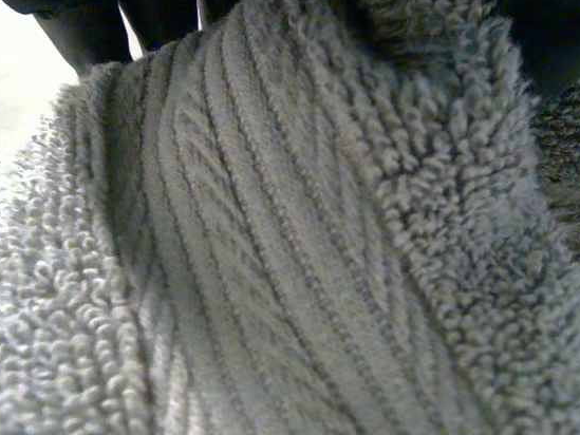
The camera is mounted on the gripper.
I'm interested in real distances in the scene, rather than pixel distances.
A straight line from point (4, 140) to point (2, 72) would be 9.5 cm long.
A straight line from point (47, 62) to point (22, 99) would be 6.2 cm long.
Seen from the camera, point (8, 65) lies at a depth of 56.0 cm.
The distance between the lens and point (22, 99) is 56.1 cm.
